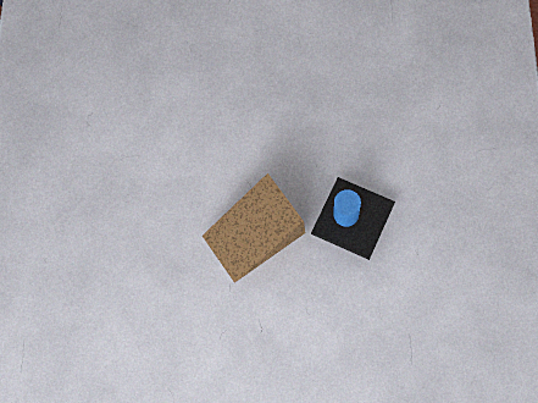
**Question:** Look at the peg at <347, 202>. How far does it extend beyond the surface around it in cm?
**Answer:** 4.1

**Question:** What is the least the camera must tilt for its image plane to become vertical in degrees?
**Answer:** 72

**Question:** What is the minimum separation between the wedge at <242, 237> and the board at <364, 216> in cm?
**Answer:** 0.6

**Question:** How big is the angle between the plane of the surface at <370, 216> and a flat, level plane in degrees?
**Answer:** 0

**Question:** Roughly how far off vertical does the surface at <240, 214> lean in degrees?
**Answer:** 63

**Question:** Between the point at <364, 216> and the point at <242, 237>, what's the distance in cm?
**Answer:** 12.5

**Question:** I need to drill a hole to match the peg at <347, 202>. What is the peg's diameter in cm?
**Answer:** 2.6

